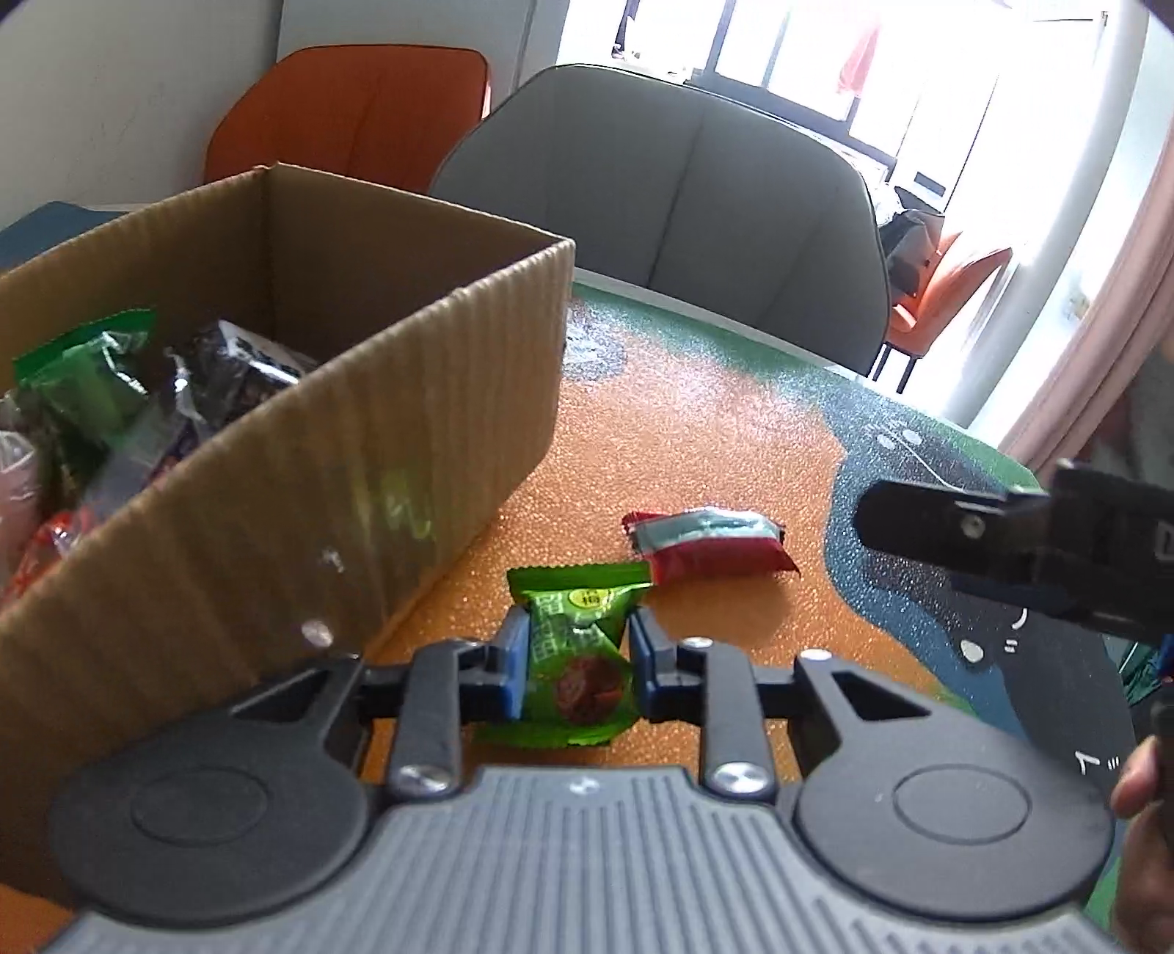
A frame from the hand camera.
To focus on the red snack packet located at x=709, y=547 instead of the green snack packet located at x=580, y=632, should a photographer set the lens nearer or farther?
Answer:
farther
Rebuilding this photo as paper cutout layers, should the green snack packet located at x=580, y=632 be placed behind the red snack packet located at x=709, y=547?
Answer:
no
